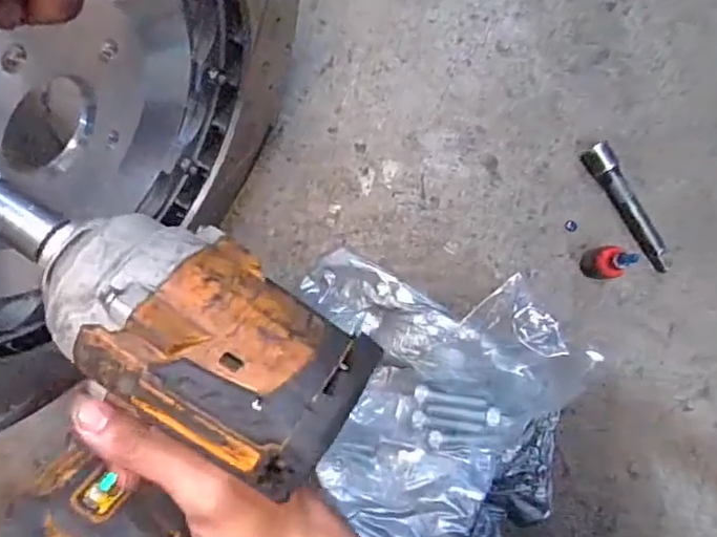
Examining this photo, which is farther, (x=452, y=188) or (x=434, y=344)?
(x=452, y=188)

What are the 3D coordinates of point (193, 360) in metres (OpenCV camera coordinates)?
(-0.054, 0.031, 0.193)

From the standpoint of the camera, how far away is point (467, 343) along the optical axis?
0.47m

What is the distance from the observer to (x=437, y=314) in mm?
469

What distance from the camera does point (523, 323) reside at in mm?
437

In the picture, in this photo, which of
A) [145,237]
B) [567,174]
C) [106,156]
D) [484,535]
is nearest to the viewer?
[145,237]

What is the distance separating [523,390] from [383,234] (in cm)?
17.8

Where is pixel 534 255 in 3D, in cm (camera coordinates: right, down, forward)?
(15.4, -1.1, 51.1)

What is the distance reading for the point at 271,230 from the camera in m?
0.53

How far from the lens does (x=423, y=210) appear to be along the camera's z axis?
52.1 centimetres

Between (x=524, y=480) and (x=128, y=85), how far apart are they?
1.394 ft

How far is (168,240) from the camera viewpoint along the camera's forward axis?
21.2 cm

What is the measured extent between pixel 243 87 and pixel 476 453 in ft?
1.12

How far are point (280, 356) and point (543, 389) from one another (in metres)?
0.34

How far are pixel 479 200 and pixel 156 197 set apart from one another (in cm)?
26.8

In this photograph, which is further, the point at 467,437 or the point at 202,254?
the point at 467,437

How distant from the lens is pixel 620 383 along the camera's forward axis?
1.637 feet

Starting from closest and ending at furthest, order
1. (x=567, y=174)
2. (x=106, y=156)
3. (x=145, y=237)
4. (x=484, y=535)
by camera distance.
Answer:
(x=145, y=237)
(x=106, y=156)
(x=484, y=535)
(x=567, y=174)

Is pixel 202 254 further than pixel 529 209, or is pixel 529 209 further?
pixel 529 209

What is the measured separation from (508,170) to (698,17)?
0.21m

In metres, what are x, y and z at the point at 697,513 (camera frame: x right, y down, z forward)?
(0.299, 0.216, 0.496)

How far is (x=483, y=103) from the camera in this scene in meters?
0.52

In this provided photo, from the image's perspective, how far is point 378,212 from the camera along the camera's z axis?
522 mm
